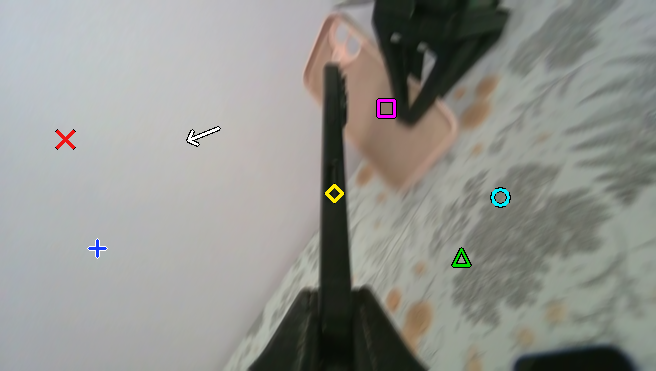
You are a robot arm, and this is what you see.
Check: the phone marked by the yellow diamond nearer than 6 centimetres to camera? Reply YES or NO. NO
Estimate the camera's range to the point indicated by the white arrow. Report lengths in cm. about 44.2 centimetres
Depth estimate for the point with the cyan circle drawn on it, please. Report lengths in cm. about 31.8 centimetres
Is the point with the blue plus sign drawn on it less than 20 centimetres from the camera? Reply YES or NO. NO
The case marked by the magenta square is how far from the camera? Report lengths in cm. about 26.7 centimetres
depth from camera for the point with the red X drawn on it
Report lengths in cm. about 39.1 centimetres
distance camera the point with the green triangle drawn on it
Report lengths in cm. about 32.1 centimetres
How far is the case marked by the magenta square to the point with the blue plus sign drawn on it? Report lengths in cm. about 42.1 centimetres
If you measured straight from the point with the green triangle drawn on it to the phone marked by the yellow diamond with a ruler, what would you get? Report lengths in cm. about 25.7 centimetres
